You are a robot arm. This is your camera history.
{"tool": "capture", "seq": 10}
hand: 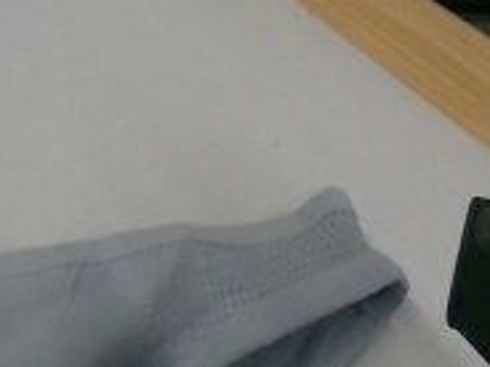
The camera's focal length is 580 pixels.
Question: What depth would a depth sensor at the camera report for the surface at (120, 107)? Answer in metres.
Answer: 0.278 m

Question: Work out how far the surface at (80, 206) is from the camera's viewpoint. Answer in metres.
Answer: 0.238 m

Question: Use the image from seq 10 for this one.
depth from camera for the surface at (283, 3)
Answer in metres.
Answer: 0.346 m

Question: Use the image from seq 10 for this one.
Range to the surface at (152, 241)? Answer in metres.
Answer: 0.186 m

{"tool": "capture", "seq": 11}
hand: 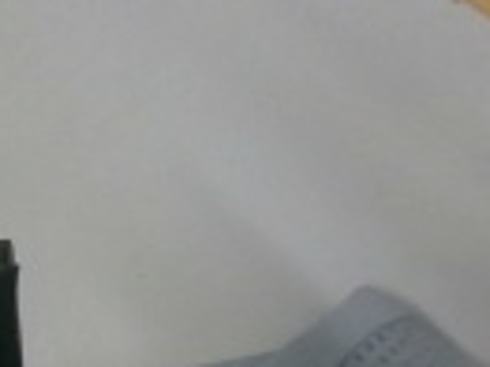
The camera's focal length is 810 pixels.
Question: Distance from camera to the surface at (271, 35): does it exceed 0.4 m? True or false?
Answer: false

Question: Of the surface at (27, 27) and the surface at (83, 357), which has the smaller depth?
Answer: the surface at (83, 357)

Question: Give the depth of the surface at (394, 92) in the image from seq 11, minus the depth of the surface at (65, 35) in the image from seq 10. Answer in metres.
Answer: -0.071 m

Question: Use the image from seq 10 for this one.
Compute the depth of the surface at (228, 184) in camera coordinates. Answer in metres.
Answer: 0.255 m

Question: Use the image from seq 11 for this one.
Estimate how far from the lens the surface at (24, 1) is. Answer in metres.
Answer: 0.279 m

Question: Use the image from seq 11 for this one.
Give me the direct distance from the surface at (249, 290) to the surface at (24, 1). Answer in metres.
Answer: 0.135 m

